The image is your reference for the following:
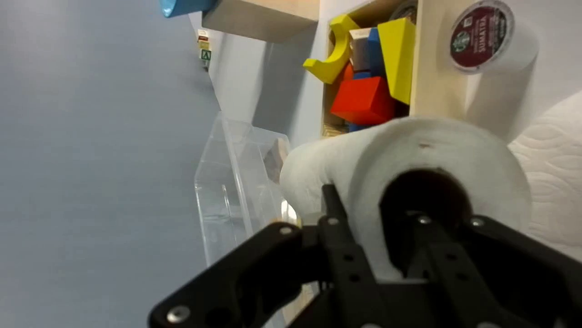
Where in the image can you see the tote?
(241, 192)

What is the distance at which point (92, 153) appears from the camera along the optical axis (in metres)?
0.687

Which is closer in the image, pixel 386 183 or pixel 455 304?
pixel 455 304

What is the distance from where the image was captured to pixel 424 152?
0.454ft

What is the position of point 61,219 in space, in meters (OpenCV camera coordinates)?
(-0.394, 0.091, 0.568)

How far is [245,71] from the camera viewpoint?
78.4cm

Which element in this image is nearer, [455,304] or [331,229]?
[455,304]

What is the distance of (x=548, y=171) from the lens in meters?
0.236

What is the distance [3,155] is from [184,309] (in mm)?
733

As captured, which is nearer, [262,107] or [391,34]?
[391,34]

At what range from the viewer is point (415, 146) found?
13.8 centimetres

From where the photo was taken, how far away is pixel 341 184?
0.146 meters

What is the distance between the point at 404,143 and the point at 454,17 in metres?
0.176

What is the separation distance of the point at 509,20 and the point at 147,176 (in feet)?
2.171

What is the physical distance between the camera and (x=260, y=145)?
0.509 m

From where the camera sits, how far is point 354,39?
0.300 metres

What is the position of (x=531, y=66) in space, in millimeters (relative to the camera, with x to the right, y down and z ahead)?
(179, -75, 250)

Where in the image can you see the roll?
(318, 166)

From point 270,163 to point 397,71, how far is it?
298 mm
